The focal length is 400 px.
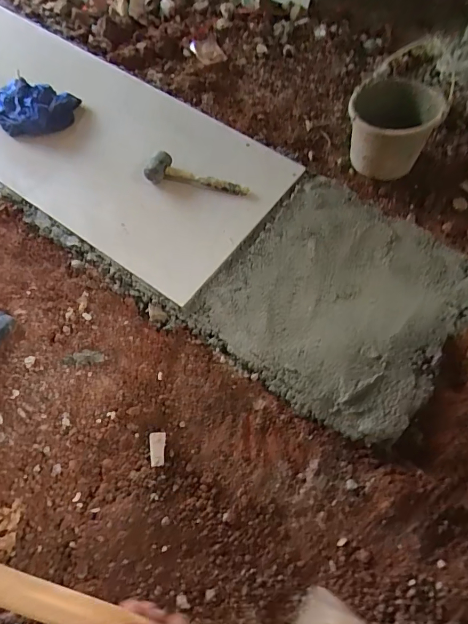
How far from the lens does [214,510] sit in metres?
0.824

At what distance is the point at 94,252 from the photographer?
107.5cm

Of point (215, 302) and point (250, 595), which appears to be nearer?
point (250, 595)

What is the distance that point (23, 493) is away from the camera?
0.834m

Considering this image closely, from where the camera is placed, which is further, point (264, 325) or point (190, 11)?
point (190, 11)

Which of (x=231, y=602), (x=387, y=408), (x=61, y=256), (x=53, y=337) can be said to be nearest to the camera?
(x=231, y=602)

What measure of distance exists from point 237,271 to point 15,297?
1.885ft

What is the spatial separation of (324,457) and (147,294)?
0.575 metres

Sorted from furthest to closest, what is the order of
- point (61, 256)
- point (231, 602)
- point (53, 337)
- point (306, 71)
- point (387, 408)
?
point (306, 71), point (61, 256), point (53, 337), point (387, 408), point (231, 602)

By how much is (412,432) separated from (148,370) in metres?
0.612

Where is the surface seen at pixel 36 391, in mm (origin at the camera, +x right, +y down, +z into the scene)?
(-450, 182, 921)

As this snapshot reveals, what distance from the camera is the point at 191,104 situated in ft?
4.346

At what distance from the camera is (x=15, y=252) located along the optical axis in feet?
3.624

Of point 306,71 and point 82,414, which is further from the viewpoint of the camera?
point 306,71

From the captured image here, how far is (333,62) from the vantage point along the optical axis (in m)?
1.417

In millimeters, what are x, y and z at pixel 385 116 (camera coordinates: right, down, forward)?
(415, -535, 1105)

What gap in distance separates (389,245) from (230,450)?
26.28 inches

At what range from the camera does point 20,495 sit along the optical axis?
83.1 centimetres

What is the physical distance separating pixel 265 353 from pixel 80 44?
4.192ft

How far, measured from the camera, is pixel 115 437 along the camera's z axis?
0.872m

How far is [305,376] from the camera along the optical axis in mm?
934

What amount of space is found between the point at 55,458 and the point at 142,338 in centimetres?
32.4

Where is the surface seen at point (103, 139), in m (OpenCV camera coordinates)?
(-0.401, -0.528, 1.238)
